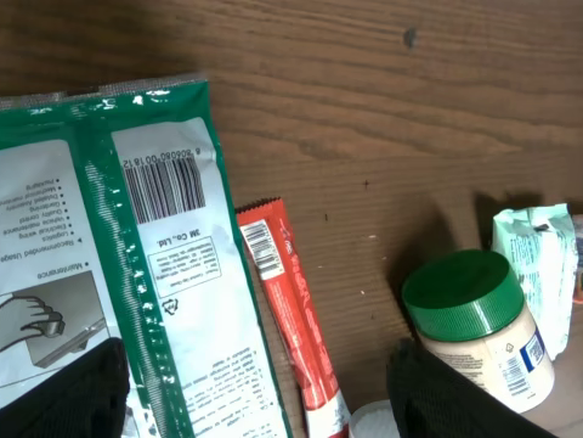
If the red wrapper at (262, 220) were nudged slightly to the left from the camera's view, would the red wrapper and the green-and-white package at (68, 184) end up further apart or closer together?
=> Closer together.
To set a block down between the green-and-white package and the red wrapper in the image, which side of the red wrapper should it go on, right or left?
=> Left.
